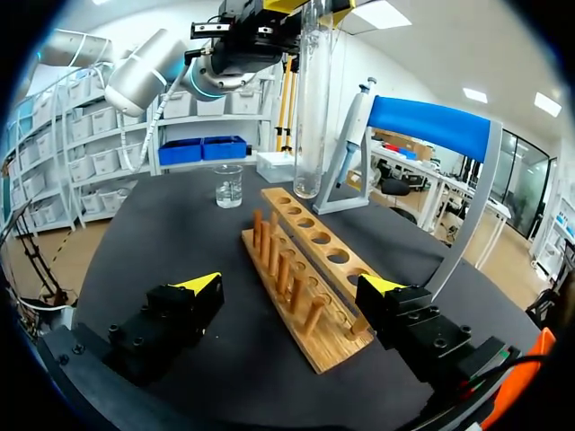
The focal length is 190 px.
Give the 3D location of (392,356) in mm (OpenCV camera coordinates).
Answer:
(110, 161, 138)

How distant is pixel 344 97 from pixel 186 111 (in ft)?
7.548

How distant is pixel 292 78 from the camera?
1.714 meters

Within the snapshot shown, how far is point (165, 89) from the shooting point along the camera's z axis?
1345mm

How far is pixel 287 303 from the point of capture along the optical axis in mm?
194

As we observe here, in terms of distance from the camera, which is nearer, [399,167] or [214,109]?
[214,109]

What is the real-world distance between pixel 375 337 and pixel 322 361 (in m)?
0.075

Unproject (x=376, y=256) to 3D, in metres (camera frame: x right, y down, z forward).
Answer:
(0.148, 0.081, 0.297)

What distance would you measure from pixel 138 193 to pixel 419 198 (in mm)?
3694

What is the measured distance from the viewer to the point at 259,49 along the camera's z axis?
134 mm

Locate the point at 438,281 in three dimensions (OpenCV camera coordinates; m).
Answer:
(0.201, 0.098, 0.186)

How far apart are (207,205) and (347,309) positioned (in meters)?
0.360

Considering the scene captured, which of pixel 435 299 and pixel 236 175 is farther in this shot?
pixel 236 175

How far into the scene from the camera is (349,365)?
137 millimetres

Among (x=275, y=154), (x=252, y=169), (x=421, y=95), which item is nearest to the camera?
(x=275, y=154)

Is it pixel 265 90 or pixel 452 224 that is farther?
pixel 452 224

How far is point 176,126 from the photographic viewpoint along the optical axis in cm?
173.3

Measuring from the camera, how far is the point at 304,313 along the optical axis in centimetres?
18.3

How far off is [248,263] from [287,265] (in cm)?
10.3

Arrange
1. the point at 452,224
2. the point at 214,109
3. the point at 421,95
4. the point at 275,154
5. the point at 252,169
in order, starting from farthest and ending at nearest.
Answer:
the point at 421,95
the point at 452,224
the point at 214,109
the point at 252,169
the point at 275,154

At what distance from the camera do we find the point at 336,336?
157mm

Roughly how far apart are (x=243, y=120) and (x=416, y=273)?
2.307 m

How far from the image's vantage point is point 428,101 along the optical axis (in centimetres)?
344.0
